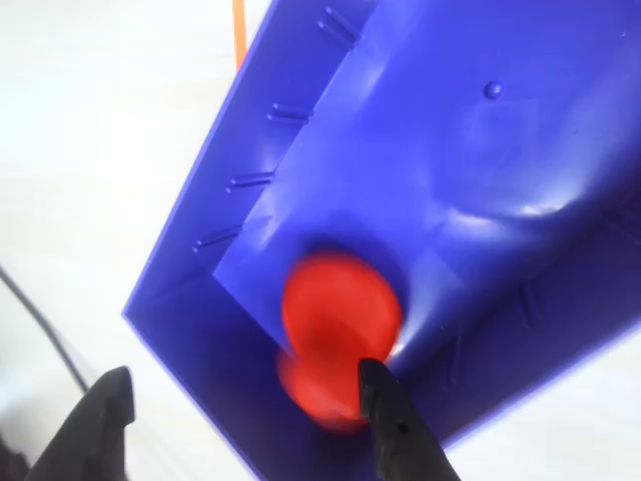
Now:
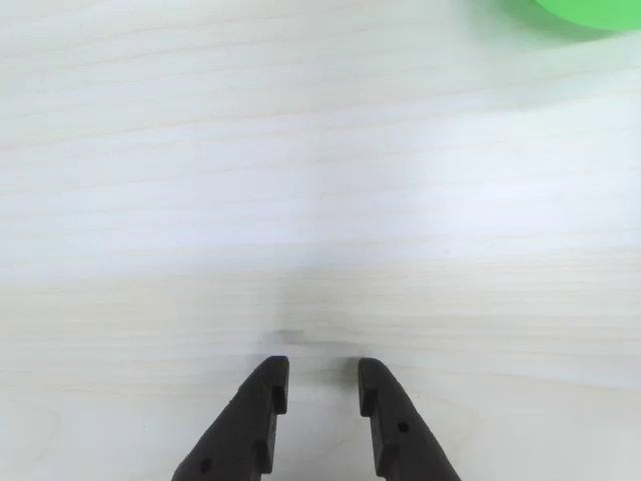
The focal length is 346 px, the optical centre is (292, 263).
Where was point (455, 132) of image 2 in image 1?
out of view
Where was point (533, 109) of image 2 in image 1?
out of view
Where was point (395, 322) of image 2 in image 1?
out of view
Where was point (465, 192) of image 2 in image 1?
out of view
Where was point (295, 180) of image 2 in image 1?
out of view
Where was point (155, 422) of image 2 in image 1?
out of view
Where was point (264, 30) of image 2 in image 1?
out of view
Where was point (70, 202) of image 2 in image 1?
out of view
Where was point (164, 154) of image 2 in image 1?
out of view
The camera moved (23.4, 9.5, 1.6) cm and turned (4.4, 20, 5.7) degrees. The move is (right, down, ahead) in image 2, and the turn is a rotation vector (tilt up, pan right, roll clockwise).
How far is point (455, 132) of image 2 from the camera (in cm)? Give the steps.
Match in image 1: out of view, so can't triangulate
Depth ≈ 12.2 cm
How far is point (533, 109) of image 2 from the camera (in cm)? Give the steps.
Match in image 1: out of view, so can't triangulate
Depth ≈ 11.8 cm
